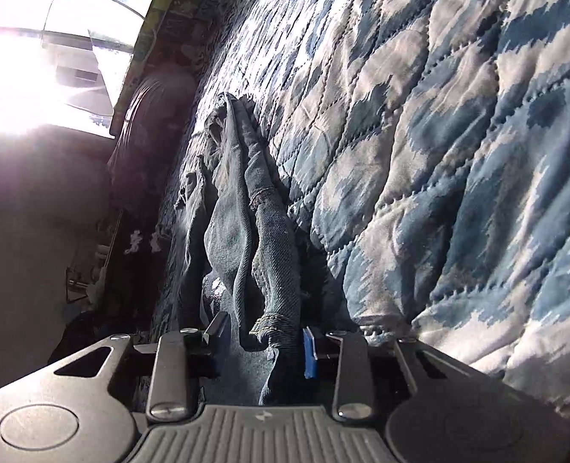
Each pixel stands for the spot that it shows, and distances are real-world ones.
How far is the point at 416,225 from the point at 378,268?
0.073 ft

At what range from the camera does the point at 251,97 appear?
0.361 m

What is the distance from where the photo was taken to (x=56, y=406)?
0.046 meters

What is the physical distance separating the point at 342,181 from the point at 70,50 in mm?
2116

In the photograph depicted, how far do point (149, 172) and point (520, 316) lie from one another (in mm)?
1482

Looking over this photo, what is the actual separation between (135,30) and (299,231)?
1851 millimetres

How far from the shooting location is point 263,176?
22.1 centimetres

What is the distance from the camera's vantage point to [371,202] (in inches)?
5.12

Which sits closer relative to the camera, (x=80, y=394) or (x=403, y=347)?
(x=80, y=394)

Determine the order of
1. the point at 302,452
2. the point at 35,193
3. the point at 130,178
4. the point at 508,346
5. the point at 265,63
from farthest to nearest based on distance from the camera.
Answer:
the point at 35,193 > the point at 130,178 > the point at 265,63 > the point at 508,346 > the point at 302,452

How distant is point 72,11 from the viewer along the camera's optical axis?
1.211 m

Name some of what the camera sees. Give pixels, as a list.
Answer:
- window (10, 80)

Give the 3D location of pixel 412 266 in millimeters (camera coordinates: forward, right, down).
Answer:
(105, 45, 12)

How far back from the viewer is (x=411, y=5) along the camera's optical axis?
4.87 inches

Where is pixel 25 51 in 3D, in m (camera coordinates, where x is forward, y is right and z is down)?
(1.269, -1.606, -1.182)

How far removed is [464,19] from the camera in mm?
94

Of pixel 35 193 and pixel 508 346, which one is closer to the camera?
pixel 508 346

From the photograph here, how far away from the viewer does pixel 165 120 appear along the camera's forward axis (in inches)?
48.88
